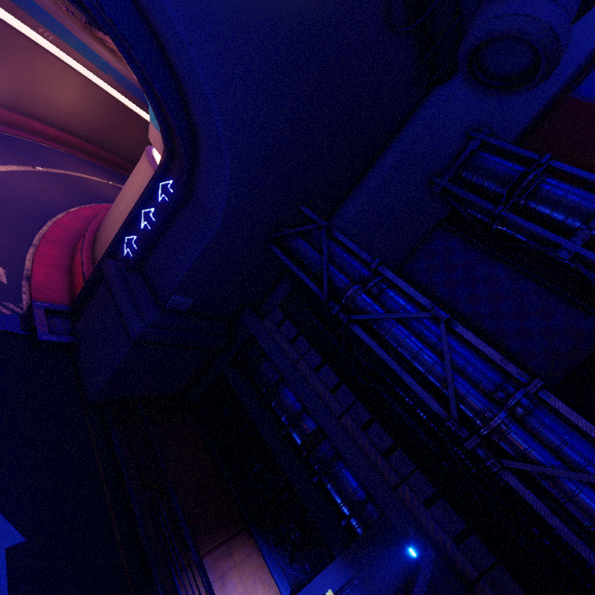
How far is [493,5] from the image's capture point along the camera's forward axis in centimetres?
780

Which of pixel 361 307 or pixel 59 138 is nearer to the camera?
pixel 361 307

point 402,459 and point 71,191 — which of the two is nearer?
point 402,459

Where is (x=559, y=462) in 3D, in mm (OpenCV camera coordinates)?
(5666, 3573, 6441)

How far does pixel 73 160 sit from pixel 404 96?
36246 millimetres

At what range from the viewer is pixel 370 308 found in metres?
9.21

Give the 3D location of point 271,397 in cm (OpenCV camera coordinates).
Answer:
(-106, 414, 1231)

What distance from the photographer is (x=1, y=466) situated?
8.21 m

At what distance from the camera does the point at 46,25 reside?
25.1 meters

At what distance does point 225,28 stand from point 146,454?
43.6ft

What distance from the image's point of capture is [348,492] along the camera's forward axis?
32.6 feet

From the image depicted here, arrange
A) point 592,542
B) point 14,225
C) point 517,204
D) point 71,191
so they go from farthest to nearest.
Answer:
point 71,191 → point 14,225 → point 517,204 → point 592,542

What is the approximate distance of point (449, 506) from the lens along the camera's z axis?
8.27 m

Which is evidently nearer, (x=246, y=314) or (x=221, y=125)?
(x=221, y=125)

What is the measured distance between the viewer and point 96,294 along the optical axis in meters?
12.7

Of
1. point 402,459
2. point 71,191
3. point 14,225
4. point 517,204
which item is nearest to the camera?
point 402,459

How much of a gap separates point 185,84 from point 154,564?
544 inches

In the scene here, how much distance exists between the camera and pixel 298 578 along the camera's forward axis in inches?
404

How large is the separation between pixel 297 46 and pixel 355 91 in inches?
109

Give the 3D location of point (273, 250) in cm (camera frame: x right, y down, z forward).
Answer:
(-94, -187, 1184)

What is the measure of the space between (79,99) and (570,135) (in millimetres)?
43689

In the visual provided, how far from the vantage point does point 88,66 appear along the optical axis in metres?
30.9

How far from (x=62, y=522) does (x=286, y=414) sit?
23.5ft
